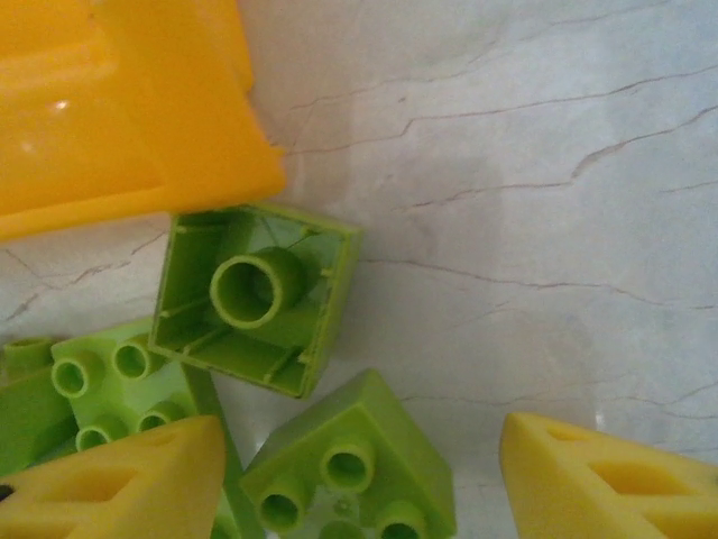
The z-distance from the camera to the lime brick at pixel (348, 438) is 82 mm.
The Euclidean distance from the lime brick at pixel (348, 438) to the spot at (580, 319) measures 53 mm.
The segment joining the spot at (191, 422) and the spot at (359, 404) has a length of 33 mm.
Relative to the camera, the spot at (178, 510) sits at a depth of 71 mm.
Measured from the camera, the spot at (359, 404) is 82 mm away.
